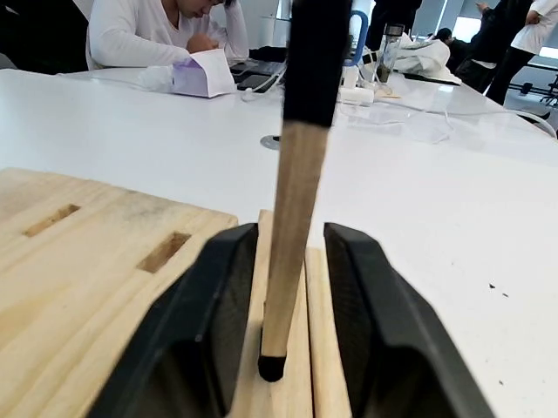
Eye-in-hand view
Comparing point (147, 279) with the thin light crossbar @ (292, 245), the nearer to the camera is the thin light crossbar @ (292, 245).
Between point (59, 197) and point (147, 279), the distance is 12.0 centimetres.
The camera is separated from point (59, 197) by 19.7 centimetres.
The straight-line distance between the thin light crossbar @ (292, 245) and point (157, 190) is 22.0 centimetres.
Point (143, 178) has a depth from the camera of 27.3 centimetres.
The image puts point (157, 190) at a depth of 25.6 centimetres.
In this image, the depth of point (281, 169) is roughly 6.8 centimetres.
